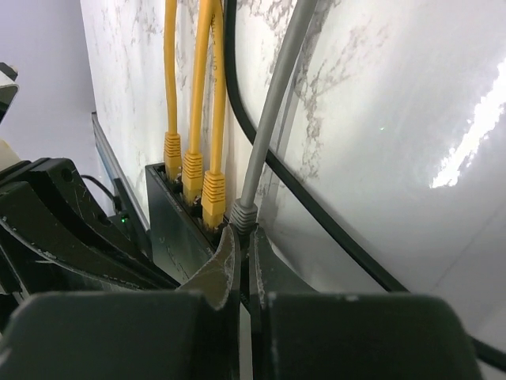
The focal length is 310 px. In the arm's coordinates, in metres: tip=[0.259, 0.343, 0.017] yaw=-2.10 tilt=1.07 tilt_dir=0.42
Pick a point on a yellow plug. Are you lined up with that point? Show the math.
Yellow plug: at (213, 191)
Going straight down, the gripper lands at: (265, 228)
Error right in the image: about -0.026 m
Error up in the image: about 0.015 m
Image right, in the arm's axes = (cos(yaw), sin(yaw)) = (cos(-2.10), sin(-2.10)) = (-0.505, -0.863)
Image up, in the arm's axes = (-sin(yaw), cos(yaw)) = (0.863, -0.505)
Move = error right * image right + error up * image up = -0.026 * (-0.505, -0.863) + 0.015 * (0.863, -0.505) = (0.026, 0.015) m
Target = tip + move = (0.259, 0.343) + (0.026, 0.015) = (0.285, 0.358) m
Distance to move = sqrt(0.026^2 + 0.015^2) = 0.030 m
Lined up (within 0.02 m)? 0.030 >= 0.02, so no
